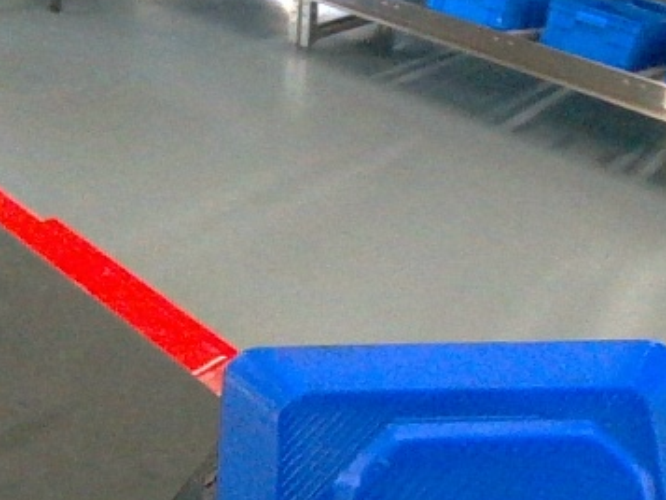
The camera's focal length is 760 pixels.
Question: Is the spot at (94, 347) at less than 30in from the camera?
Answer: Yep.

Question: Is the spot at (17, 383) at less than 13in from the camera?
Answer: Nope.

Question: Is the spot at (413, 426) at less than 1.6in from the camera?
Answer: Nope.

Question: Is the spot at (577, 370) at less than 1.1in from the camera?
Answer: Nope.

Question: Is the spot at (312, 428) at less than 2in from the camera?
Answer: Nope.

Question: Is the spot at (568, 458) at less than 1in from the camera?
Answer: Nope.

